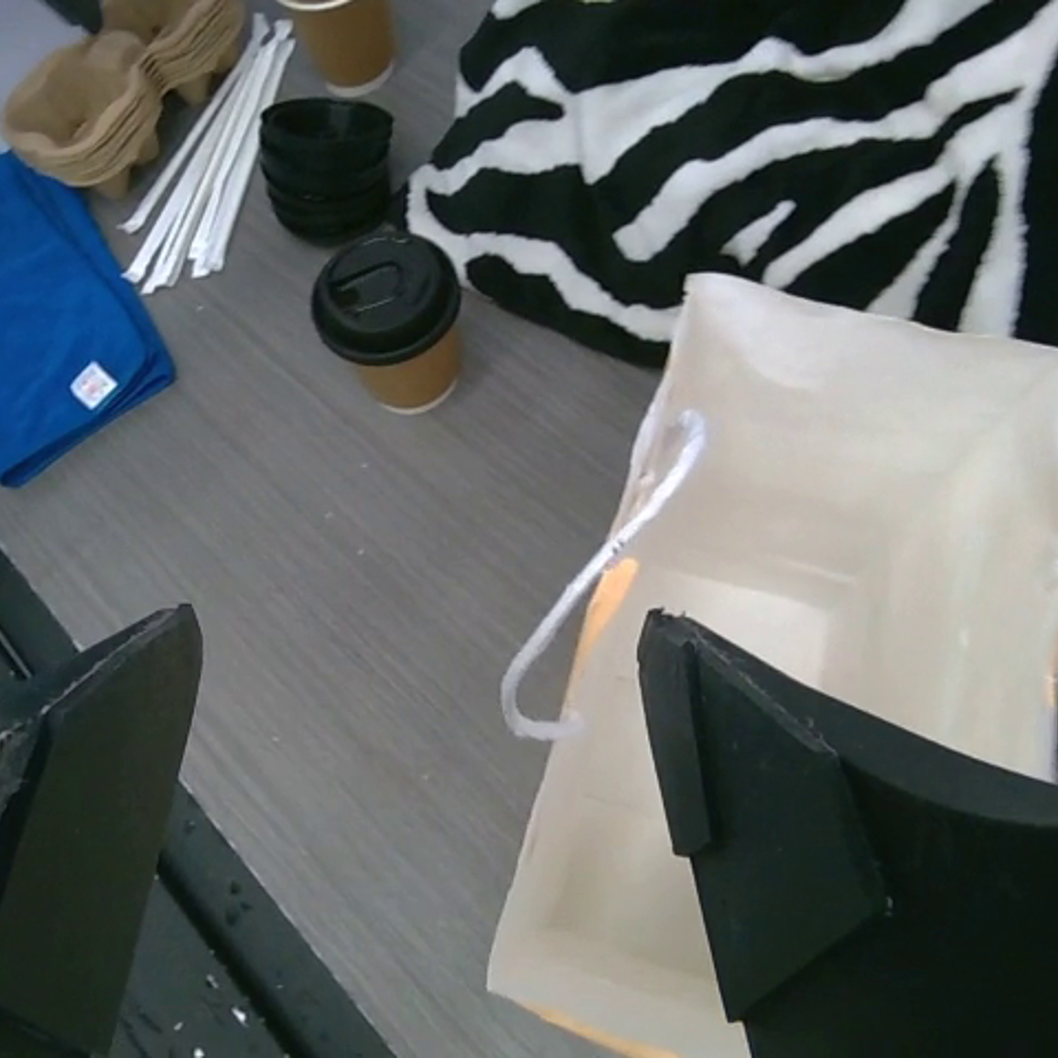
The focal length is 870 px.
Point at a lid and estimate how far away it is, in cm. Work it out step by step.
Location: (386, 296)
Edge pixels: (321, 332), (451, 267)
Size in the image = sqrt((451 - 321)**2 + (332 - 267)**2) = 145 px
Physical size ~ 8.3 cm
Distance = focal length * physical size / size in the image = 870 * 8.3 / 145 = 49.8 cm
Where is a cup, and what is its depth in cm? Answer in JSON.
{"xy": [349, 38], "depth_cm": 64.0}
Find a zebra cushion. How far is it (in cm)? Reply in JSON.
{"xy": [926, 159], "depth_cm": 38.7}
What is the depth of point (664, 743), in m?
0.145
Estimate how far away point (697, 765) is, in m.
0.125
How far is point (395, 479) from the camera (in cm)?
56.2
